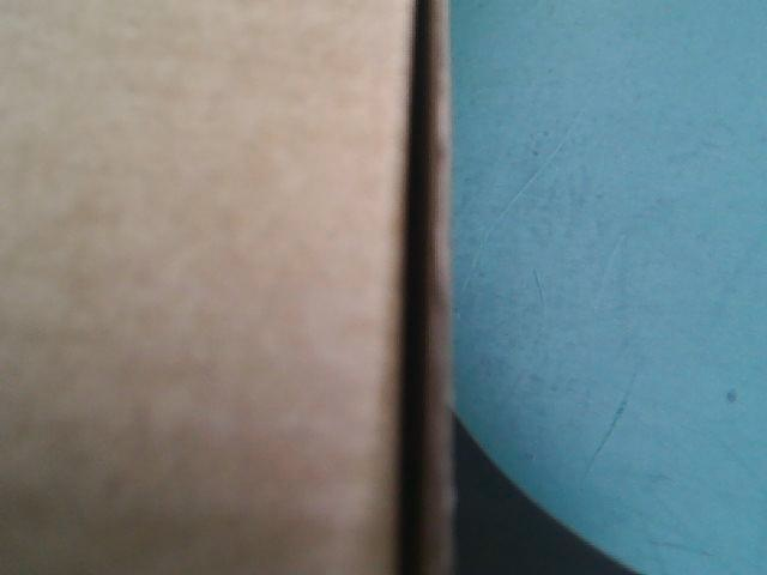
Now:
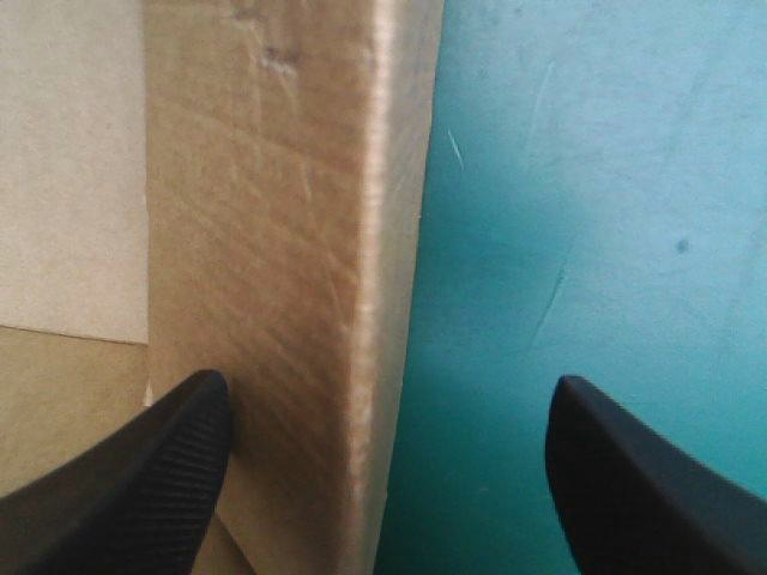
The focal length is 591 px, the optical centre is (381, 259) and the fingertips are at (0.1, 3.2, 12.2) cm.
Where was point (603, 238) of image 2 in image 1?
[660, 379]
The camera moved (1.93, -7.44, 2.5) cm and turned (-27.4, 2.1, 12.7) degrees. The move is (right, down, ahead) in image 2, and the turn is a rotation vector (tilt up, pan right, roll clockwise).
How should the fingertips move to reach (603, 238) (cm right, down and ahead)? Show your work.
Same point in image 1: (660, 379)
Lens distortion: small
With the camera's turn undone = (660, 379) rotated by (27.4, -2.1, -12.7) degrees = (633, 28)
Parallax in y = 28 - 238 = -210 px
Pixels from centre = 28 - 259 = -231 px
Depth = (focal length × move down - pixels from centre × move ahead) / parallax = (591 × (-7.44) - (-231) × 2.5) / (-210) = (-4397.04 - (-577.5)) / (-210) = -3819.54 / (-210) = 18.2 cm
Right of the camera = (x - centre x) × depth / focal length = (603 - 381) × 18.2 / 591 = 6.8 cm
Down from the camera = (y - centre y) × depth / focal length = (238 - 259) × 18.2 / 591 = -0.6 cm
From the fingertips = (right, down, depth) - fingertips = (6.8, -0.6, 18.2) - (0.1, 3.2, 12.2) = (6.7, -3.8, 6.0) cm
Between the fingers? no
